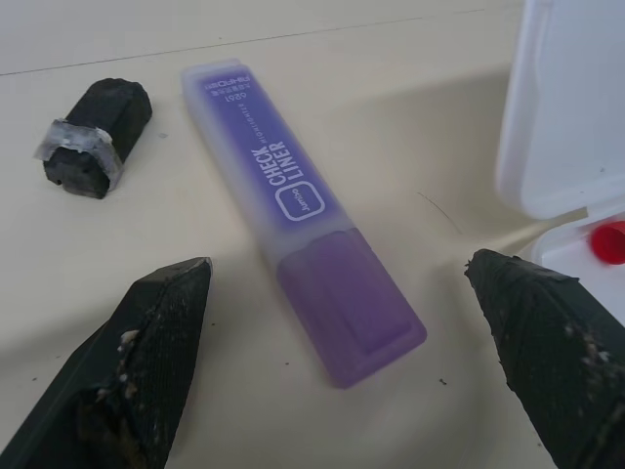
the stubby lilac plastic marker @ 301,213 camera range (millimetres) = 109
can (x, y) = Can't see any can
